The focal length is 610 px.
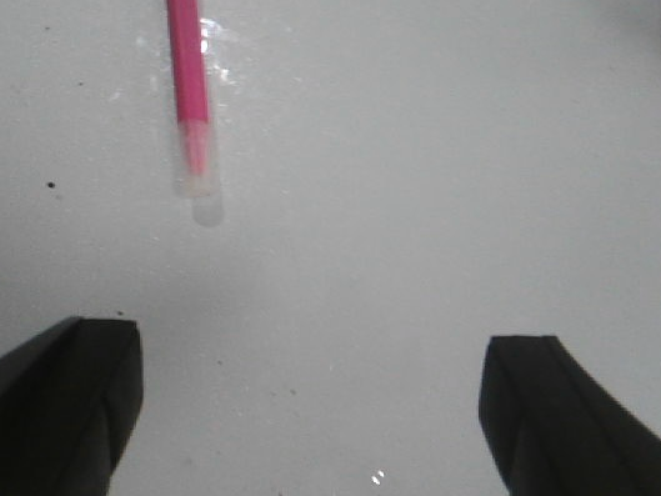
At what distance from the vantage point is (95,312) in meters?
0.29

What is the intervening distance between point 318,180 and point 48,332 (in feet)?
0.70

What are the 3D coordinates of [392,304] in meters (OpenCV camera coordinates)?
(0.030, 0.027, 0.295)

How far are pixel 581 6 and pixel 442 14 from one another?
2.95 inches

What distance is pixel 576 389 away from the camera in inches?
3.66

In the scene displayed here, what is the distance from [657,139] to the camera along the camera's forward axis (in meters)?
0.32

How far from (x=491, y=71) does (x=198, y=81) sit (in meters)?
0.15

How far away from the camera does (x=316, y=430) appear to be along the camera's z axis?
28.3 cm

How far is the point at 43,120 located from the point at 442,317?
0.22 meters

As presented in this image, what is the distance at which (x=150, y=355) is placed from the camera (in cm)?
28.5

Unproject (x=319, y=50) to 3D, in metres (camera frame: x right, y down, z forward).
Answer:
(-0.006, -0.104, 0.319)

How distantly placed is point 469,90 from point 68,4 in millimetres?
215

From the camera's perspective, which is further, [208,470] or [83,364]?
[208,470]

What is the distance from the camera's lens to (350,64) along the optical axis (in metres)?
0.32

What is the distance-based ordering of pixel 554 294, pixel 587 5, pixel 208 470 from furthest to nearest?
pixel 587 5 > pixel 554 294 > pixel 208 470

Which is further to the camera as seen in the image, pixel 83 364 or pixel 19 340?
pixel 19 340

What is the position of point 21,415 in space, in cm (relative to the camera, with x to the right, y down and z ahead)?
(-4.2, 2.3, 8.4)

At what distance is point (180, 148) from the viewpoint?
1.000 ft

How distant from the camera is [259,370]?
28.6cm

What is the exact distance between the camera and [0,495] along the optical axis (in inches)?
2.86

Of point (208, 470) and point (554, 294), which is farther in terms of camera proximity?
point (554, 294)

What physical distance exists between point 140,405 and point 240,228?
195 mm

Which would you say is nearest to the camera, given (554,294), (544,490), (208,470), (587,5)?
(544,490)
